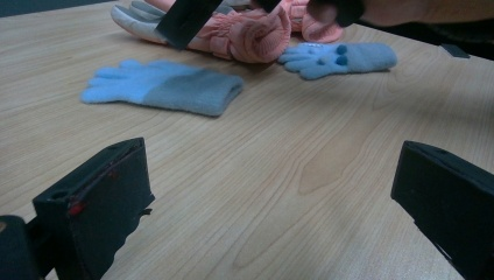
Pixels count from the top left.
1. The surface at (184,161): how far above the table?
0.0cm
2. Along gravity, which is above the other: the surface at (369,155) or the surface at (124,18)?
the surface at (124,18)
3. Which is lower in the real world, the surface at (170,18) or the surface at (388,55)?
the surface at (388,55)
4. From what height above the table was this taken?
12.5cm
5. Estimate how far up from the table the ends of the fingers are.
4.5cm
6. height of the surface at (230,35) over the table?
3.5cm
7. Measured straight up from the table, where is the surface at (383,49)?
1.9cm
